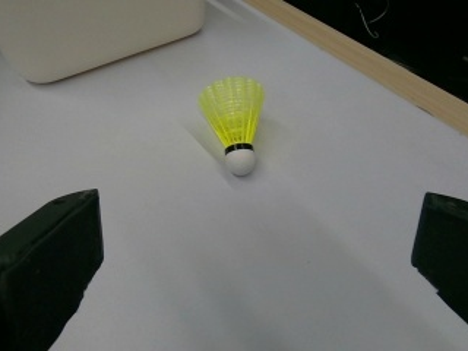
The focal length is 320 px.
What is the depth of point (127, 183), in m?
0.278
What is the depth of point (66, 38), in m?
0.322
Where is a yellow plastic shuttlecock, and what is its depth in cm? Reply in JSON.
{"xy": [233, 97], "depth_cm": 28.0}
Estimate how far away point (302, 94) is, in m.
0.365
